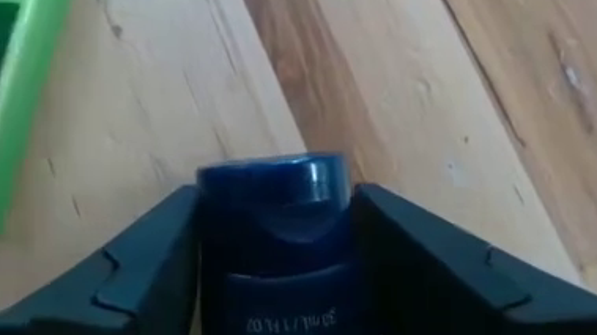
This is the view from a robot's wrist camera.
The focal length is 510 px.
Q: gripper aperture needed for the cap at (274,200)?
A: The cap at (274,200) is roughly 1 inch across.
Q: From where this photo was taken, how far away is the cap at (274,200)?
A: From the lens, the cap at (274,200) is about 3 inches away.
